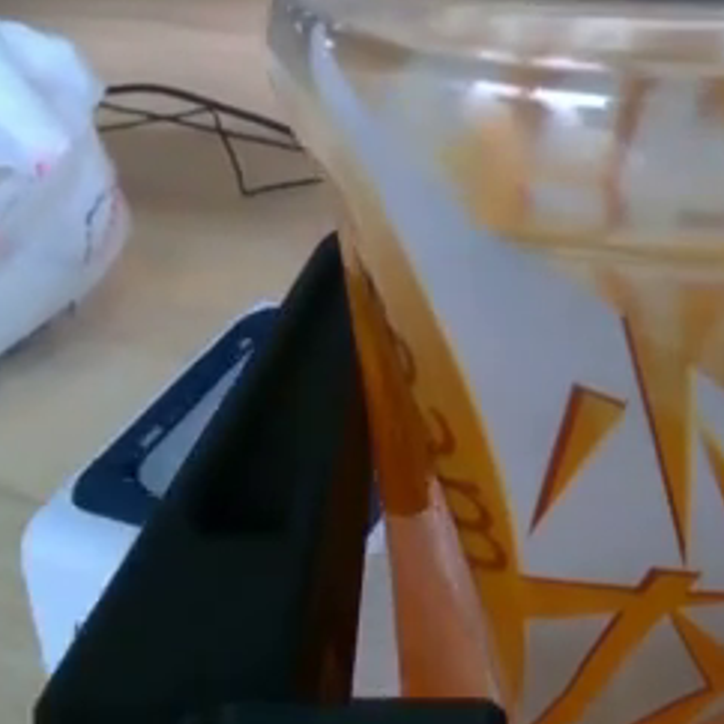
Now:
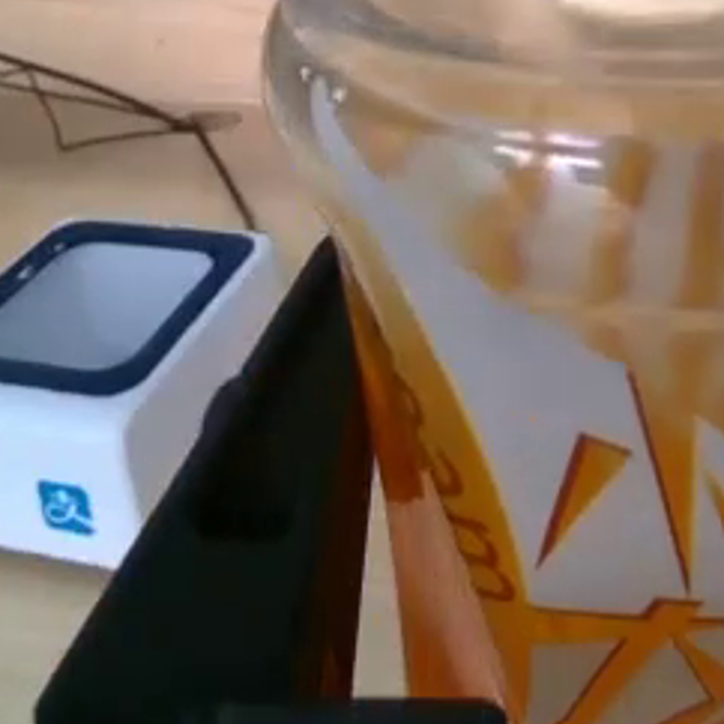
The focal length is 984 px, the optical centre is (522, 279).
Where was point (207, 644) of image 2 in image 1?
on the gripper
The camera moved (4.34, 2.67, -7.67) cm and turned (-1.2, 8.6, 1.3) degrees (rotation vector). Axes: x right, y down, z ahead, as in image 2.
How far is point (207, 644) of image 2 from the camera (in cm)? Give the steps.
Match in image 1: it moves with the camera, so can't triangulate
Depth by eye ~ 6.9 cm
